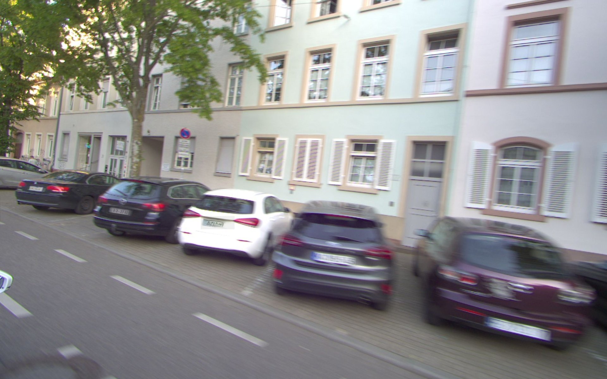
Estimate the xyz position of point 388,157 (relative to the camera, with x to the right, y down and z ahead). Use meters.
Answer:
(2.72, -1.28, 10.21)

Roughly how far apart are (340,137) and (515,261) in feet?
26.0

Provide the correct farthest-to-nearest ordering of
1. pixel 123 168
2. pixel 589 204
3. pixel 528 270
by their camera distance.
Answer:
pixel 123 168, pixel 589 204, pixel 528 270

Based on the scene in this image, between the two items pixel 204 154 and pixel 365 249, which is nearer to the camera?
pixel 365 249

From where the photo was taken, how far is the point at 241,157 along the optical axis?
13513mm

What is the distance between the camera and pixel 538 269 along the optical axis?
3647 millimetres

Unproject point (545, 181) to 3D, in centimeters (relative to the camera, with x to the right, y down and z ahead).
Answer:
(628, -42, 813)

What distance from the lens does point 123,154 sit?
18746mm

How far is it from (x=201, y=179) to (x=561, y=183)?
43.9 feet

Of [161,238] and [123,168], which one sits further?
[123,168]

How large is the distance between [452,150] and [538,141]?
2.09 m

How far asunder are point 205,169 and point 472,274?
43.0 ft

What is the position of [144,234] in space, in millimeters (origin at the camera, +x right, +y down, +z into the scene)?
(-3440, 756, 6666)

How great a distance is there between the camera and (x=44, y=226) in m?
8.00

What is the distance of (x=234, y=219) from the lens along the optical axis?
592 cm

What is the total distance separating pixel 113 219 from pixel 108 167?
15.4 metres

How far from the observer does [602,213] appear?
7.46 m

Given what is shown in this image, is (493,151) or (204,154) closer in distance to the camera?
(493,151)

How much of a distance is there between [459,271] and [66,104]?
2812 centimetres

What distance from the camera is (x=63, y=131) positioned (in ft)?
74.8

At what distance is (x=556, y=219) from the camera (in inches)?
314

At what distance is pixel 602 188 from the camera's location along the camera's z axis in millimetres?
7480

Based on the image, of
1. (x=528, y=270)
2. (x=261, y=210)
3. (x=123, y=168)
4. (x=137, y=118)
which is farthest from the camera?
(x=123, y=168)
